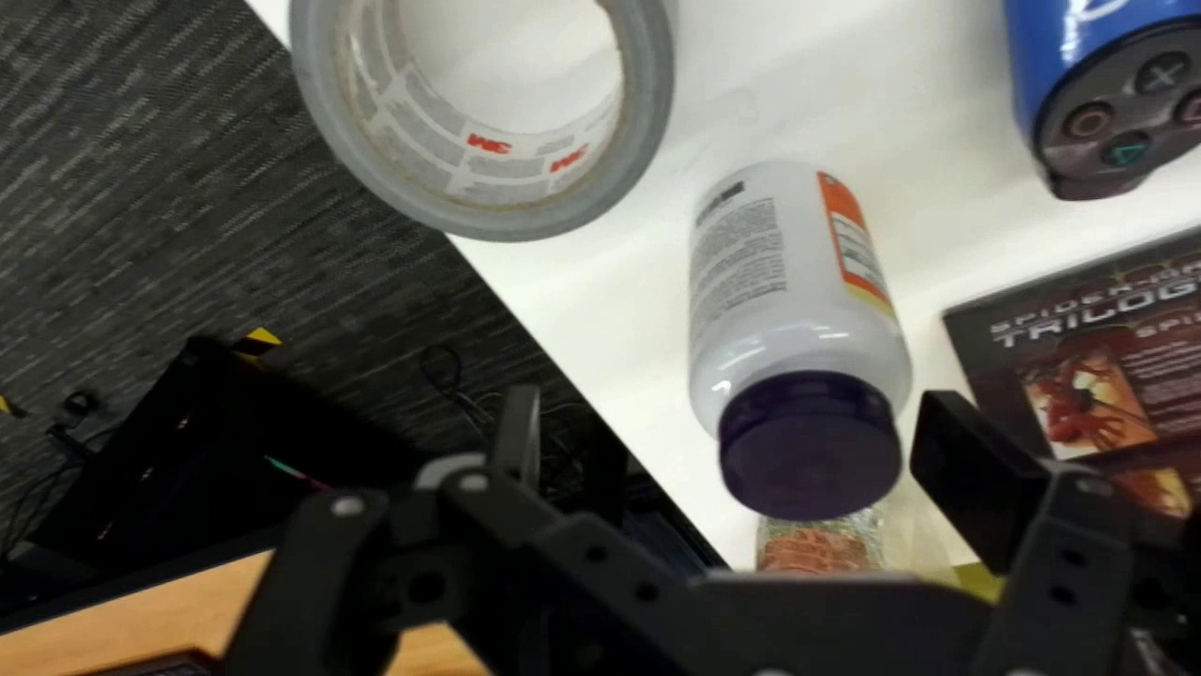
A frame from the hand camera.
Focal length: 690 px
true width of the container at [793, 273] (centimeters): 5.7
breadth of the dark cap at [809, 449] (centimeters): 4.4
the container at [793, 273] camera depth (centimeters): 18.7
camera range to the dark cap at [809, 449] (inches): 6.8
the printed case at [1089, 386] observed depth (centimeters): 23.5
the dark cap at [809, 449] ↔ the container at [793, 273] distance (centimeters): 4.7
